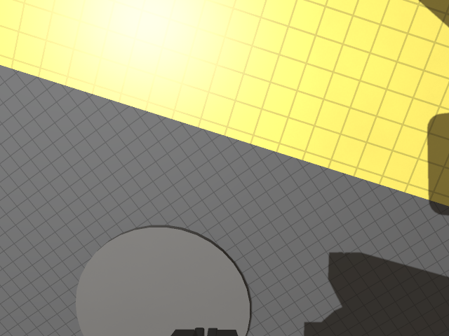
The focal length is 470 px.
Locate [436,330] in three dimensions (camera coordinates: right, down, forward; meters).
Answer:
(0.126, 0.097, 0.274)

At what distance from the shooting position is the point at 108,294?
11.00 inches

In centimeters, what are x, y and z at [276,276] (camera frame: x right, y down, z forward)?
(3.0, 6.4, 27.4)

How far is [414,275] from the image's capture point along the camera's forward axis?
0.877 ft

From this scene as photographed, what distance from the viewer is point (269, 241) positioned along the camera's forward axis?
0.269m

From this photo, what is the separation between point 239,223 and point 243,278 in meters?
0.033

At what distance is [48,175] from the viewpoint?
0.887ft

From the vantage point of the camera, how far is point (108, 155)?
26.5cm

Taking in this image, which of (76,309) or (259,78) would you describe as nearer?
(259,78)

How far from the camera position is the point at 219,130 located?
257 mm

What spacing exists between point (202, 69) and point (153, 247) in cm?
10.4

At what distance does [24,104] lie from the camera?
0.263 metres

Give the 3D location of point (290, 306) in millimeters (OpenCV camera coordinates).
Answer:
(39, 83, 277)

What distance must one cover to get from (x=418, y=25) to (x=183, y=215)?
0.533 feet

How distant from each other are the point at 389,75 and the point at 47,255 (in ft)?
0.717

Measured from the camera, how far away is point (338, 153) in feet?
0.835

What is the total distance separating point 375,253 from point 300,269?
1.73 inches

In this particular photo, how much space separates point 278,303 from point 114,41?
17.5 centimetres

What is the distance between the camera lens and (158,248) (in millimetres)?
271
